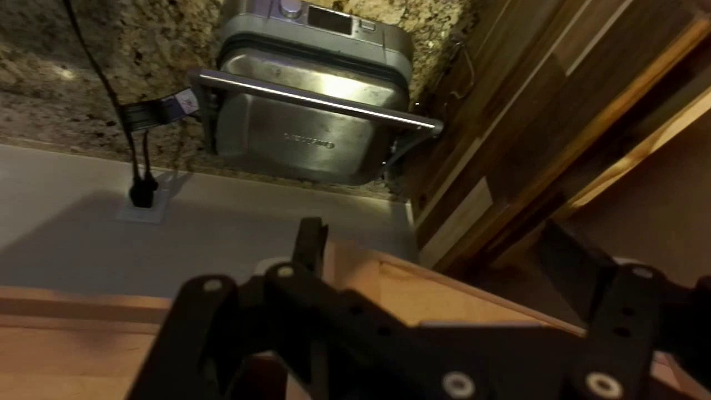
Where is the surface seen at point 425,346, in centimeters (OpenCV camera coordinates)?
(1.3, 2.8, 7.8)

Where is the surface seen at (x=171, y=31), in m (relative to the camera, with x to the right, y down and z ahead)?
(-0.296, -0.269, 0.647)

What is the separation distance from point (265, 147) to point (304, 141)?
61 millimetres

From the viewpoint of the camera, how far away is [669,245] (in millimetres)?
454

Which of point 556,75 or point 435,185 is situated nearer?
point 556,75

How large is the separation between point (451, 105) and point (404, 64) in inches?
3.91

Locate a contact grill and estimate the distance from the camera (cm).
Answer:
(311, 133), 59.3 cm

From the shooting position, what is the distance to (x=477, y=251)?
0.554 metres

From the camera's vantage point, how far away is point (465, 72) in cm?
62.3

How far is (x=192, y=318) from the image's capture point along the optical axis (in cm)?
9.5

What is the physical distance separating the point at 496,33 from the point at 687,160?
27.6 centimetres

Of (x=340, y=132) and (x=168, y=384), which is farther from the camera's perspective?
(x=340, y=132)

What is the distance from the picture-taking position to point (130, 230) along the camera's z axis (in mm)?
679

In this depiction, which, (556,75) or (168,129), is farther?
(168,129)

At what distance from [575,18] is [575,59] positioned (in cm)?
4.6

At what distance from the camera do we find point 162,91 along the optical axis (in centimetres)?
74.0

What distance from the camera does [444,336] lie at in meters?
0.091

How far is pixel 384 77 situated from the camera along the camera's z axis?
1.911 ft
